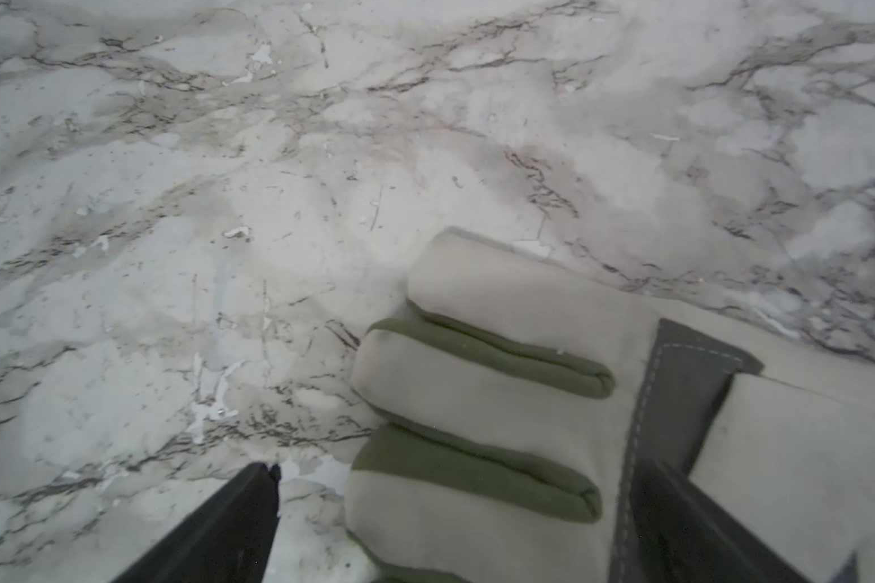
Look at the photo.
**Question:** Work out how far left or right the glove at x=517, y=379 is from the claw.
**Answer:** 0.024 meters right.

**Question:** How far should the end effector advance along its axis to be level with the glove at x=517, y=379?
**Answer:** ~0.040 meters.

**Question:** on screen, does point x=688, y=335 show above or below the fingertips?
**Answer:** Above.

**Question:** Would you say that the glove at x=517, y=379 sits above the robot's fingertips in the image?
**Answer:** Yes.

